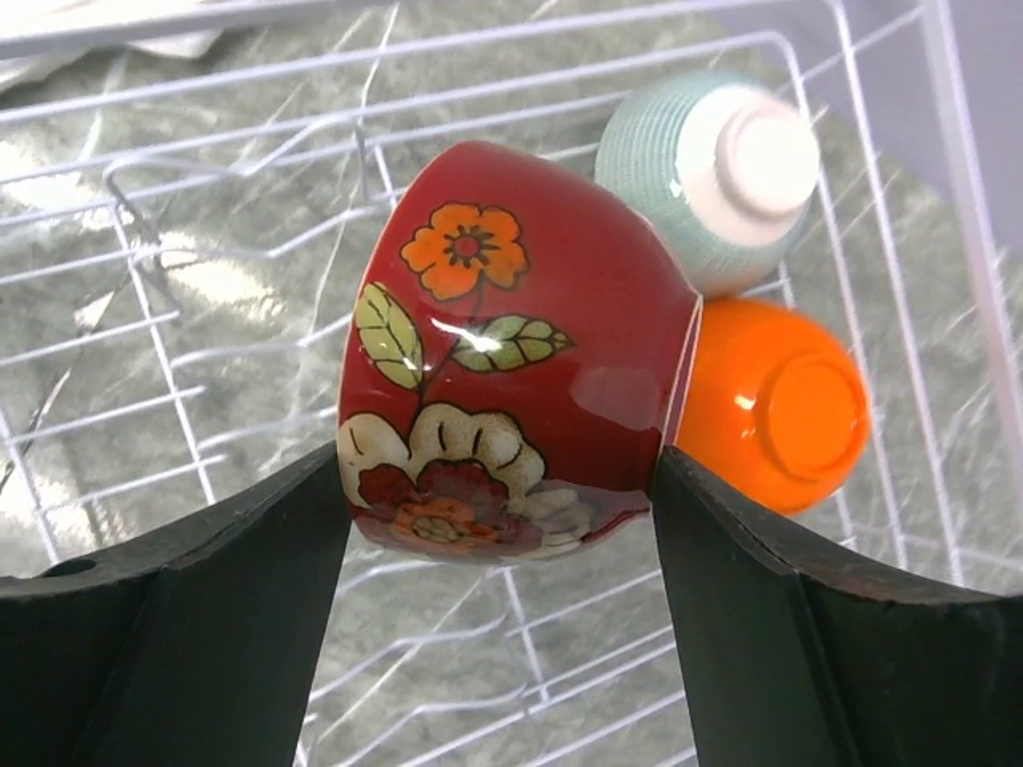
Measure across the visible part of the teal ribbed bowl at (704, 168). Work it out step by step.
Real size ≈ 10.1 cm
Edges: (642, 88), (790, 245)
Size in pixels = √((790 - 642)² + (245 - 88)²) = 216 px
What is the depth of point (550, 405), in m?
0.124
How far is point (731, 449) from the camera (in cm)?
27.6
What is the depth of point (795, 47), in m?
0.340
